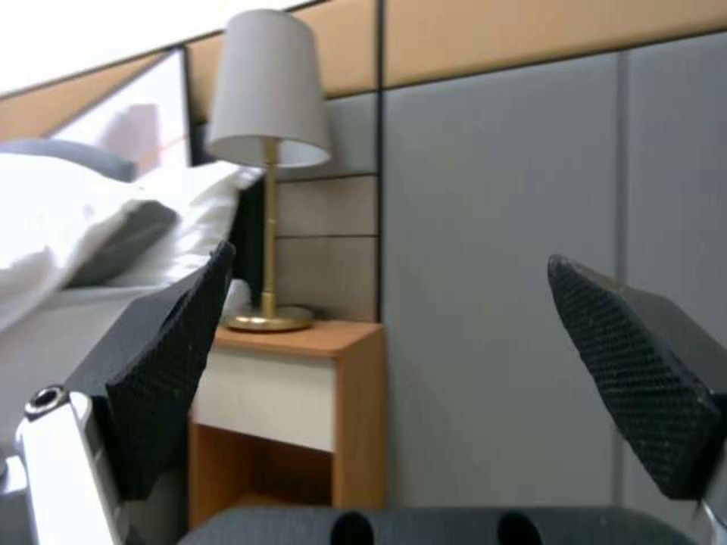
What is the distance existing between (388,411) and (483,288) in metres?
0.360

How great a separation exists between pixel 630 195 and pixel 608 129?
11.8 cm

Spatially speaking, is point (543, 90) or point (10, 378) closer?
point (10, 378)

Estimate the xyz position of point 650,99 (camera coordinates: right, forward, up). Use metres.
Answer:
(0.594, 0.761, 0.270)

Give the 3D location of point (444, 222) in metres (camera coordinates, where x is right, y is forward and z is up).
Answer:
(0.200, 0.936, 0.093)

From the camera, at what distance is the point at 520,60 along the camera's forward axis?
0.855 metres

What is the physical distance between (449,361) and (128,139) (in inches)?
46.73

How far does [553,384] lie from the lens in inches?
33.41

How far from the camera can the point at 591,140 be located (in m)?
0.806

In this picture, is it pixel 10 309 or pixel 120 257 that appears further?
pixel 120 257

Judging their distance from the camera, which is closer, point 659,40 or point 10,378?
point 10,378

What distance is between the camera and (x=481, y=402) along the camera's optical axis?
91.5cm

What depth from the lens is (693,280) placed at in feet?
2.426

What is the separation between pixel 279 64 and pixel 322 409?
0.565m

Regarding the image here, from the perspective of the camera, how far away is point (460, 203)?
3.016 feet

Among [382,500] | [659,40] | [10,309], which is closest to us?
[10,309]

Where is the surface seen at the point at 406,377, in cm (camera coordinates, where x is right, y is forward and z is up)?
(10.8, 99.0, -21.3)

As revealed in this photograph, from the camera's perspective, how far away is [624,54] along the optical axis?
778mm

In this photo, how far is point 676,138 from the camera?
74.5cm

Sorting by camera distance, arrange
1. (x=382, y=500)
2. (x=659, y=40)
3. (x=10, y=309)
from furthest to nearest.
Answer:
1. (x=382, y=500)
2. (x=659, y=40)
3. (x=10, y=309)

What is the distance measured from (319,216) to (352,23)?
411mm

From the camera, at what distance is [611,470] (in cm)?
80.7

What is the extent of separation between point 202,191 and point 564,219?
919 mm
